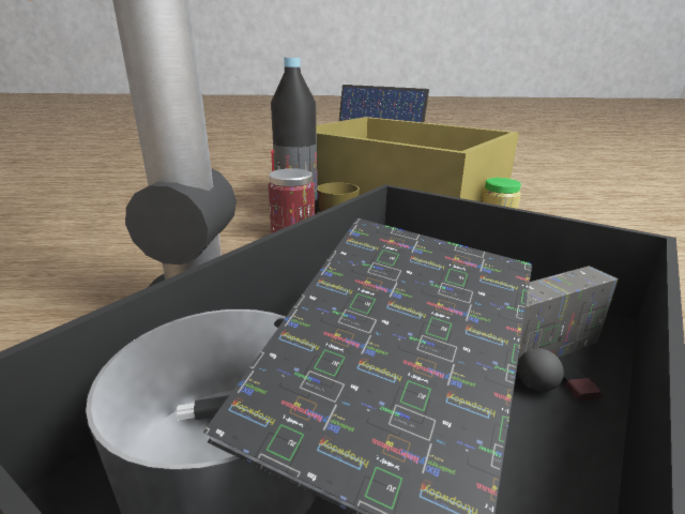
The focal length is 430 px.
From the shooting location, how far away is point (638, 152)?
162.5 centimetres

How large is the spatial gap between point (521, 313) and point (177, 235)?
370 millimetres

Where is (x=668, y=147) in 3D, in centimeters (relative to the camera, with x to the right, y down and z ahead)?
(133.0, -44.8, 173.6)

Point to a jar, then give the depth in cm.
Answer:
(290, 197), 74.4 cm

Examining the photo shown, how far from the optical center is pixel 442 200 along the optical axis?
2.150 ft

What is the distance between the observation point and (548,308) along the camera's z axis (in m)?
0.439

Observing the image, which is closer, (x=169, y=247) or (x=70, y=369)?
(x=70, y=369)

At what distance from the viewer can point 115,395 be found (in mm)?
329

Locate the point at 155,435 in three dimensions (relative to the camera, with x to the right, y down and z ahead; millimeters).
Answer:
(-165, 157, 375)

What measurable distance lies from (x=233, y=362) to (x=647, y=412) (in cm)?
34.9

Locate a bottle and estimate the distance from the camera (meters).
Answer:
[294,123], 0.802 meters

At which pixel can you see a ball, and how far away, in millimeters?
[539, 369], 416 millimeters

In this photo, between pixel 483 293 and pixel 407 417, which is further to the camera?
pixel 483 293

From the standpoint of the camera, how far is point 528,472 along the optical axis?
13.78 inches

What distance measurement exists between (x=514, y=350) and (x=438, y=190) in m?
0.502

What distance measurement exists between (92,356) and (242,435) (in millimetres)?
179

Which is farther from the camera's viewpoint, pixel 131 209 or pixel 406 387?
pixel 131 209

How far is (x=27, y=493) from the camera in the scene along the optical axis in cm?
32.8

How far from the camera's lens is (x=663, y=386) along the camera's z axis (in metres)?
0.296

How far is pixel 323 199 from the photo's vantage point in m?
0.795

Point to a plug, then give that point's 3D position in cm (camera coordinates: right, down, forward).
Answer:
[200,408], at (-12.9, 13.8, 38.7)
